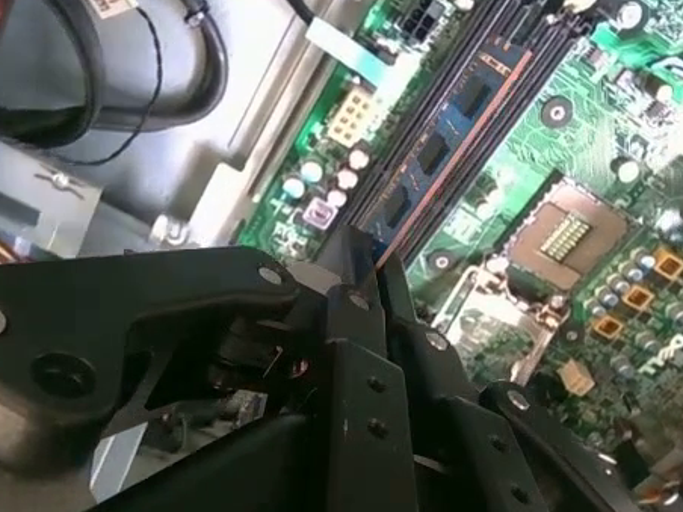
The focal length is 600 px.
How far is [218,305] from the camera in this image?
97 millimetres

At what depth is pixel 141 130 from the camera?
0.780 feet

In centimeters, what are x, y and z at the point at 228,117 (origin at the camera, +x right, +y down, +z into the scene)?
(-4.5, -5.6, 24.3)

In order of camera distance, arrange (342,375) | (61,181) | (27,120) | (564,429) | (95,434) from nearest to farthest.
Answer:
(95,434) → (342,375) → (564,429) → (61,181) → (27,120)

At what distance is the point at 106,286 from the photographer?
0.09m

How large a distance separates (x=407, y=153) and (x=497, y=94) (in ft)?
0.13

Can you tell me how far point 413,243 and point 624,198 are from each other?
8.8cm

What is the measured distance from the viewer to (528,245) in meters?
0.25

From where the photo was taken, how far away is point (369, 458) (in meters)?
0.07

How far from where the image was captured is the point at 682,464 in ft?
0.89

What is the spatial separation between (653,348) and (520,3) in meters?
0.16

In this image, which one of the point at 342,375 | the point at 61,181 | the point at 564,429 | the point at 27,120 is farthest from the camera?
the point at 27,120

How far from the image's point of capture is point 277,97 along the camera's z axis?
0.780 feet

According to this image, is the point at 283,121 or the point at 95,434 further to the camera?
the point at 283,121

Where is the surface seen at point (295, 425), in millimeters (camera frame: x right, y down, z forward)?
(-7, 25, 86)

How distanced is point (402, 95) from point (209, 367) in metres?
0.15

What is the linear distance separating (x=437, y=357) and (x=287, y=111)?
148mm

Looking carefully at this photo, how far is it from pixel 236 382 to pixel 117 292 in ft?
0.10

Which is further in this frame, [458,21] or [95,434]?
[458,21]

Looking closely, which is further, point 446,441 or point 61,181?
point 61,181

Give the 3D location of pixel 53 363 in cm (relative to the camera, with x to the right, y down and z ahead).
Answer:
(-3.4, 1.3, 7.0)

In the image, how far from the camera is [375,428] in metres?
0.08

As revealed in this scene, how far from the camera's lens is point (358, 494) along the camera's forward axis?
0.07m
